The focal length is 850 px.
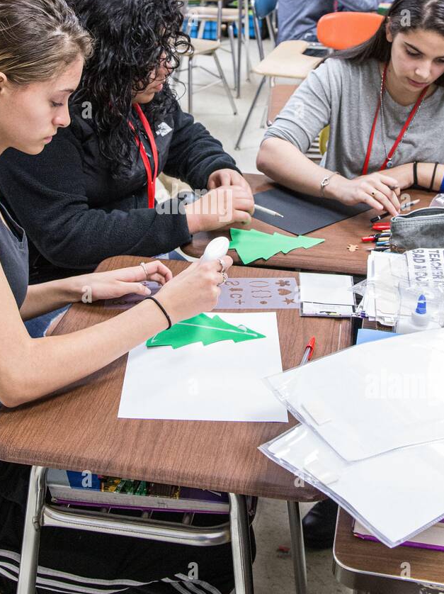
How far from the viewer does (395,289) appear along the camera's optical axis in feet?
4.52

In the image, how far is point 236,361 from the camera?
47.1 inches

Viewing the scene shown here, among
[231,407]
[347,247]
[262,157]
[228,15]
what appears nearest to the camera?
[231,407]

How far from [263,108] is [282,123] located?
10.6 ft

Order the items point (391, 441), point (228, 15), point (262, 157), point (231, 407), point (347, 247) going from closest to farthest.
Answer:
point (391, 441) < point (231, 407) < point (347, 247) < point (262, 157) < point (228, 15)

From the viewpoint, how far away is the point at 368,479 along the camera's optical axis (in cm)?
88

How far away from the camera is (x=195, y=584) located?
1235mm

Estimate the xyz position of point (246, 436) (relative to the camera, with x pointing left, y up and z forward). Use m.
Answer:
(-0.03, -0.17, 1.04)

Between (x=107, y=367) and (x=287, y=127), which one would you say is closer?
(x=107, y=367)

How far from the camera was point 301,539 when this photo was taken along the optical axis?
5.58 feet

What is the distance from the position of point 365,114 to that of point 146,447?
1235mm

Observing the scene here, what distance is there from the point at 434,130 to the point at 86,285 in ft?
3.30

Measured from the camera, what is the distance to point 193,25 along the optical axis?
6.38 meters

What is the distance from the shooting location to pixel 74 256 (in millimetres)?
1593

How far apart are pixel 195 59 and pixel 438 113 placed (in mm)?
4411

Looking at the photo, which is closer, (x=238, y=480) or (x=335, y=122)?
(x=238, y=480)

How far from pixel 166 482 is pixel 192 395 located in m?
0.16

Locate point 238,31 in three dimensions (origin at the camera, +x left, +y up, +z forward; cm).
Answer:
(-10, 164, 519)

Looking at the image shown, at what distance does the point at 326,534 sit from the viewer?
1.89 meters

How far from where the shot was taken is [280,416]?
3.52ft

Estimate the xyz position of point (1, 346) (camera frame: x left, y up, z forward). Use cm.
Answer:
(27, -6, 106)

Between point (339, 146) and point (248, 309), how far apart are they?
84 cm

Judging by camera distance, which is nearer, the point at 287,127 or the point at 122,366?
the point at 122,366
